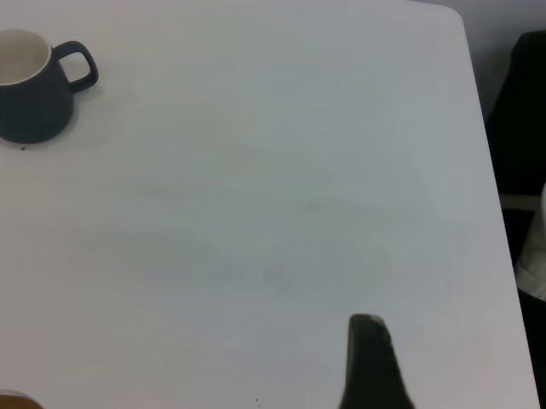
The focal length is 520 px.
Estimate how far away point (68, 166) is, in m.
0.53
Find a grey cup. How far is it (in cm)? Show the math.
Position in the image: (33, 85)
Endpoints: (49, 44), (49, 139)
Apparent size = 139 − 44 = 95 px
True size ≈ 9.7 cm
Distance from the camera = focal length × true size ÷ apparent size = 520 × 9.7 ÷ 95 = 53.1 cm
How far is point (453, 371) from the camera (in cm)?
46.2
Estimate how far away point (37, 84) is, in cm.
48.6
